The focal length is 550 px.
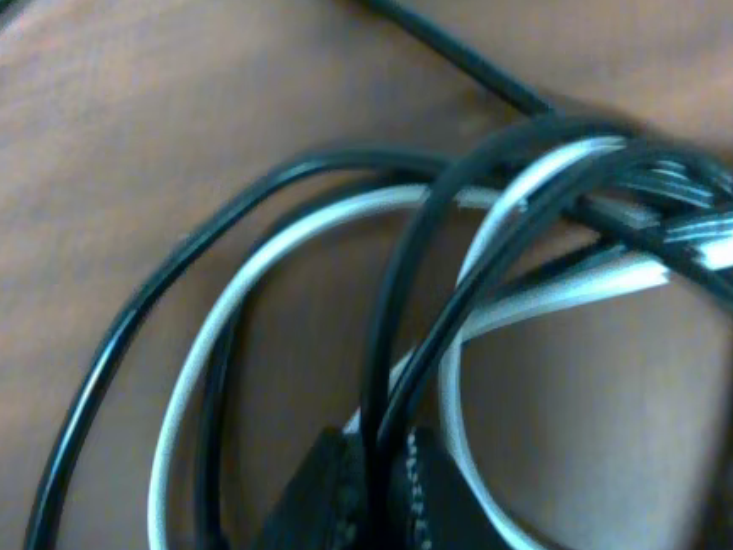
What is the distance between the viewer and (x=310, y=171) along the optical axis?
0.354ft

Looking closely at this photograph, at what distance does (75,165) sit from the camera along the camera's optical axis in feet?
0.375

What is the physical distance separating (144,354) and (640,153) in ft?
0.326

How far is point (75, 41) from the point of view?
0.388 ft

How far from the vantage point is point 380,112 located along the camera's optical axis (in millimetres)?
111

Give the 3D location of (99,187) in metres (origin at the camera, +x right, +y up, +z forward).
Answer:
(-0.055, 0.018, 0.113)

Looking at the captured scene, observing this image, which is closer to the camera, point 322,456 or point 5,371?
point 322,456

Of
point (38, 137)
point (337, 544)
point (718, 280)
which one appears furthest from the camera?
point (38, 137)

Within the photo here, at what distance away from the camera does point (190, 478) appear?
102 mm

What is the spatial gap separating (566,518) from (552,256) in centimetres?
4.7

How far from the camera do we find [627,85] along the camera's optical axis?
0.354ft

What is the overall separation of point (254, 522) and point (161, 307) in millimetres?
44

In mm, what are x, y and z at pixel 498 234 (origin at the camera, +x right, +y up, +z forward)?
(23, 7, 97)

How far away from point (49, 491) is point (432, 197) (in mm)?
90

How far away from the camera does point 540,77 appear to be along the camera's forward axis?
0.110 m

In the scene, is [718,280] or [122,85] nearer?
[718,280]

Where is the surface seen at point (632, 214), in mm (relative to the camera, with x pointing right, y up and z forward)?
(48, 11, 98)

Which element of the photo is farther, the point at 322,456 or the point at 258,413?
the point at 258,413

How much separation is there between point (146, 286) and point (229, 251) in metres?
0.017

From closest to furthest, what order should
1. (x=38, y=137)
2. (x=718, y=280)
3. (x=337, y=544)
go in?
(x=337, y=544)
(x=718, y=280)
(x=38, y=137)

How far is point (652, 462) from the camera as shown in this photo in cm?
9.6

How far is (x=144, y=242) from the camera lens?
0.111 m

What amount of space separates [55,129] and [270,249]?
0.055 metres
